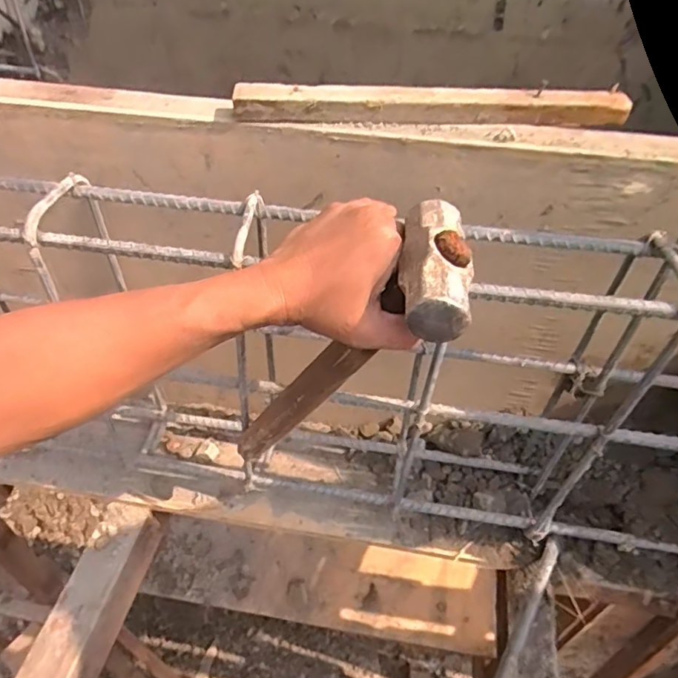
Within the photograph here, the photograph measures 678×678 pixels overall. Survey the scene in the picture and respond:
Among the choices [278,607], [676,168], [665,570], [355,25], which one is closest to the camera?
[676,168]

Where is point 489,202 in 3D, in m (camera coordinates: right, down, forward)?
(0.135, -0.123, 0.492)

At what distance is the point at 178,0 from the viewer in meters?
0.935

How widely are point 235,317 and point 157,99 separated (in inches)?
11.31

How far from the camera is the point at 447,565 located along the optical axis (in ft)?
5.335

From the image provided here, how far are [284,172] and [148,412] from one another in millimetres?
375

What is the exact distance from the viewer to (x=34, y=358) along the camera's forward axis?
1.015 feet

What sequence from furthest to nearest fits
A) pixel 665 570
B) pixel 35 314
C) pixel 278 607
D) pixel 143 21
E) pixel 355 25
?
pixel 278 607
pixel 143 21
pixel 355 25
pixel 665 570
pixel 35 314

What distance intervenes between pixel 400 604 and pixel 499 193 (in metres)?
1.424

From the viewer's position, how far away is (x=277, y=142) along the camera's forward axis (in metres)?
0.484

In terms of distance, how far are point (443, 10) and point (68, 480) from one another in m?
0.883

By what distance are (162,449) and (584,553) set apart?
522 mm

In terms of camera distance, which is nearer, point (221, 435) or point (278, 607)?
point (221, 435)

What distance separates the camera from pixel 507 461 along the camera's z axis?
65.1 cm

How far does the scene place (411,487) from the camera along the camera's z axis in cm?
67.2

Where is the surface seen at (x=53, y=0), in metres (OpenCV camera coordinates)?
(-0.525, -0.621, 1.001)

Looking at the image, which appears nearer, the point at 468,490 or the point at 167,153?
the point at 167,153

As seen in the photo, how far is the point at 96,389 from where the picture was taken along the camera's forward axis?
0.332 metres

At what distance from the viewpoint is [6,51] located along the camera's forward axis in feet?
4.031

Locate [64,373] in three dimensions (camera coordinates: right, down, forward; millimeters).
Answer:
(-161, 20, 319)

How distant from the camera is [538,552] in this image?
608mm

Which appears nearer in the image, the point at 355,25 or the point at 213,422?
the point at 213,422

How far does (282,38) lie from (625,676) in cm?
262.9
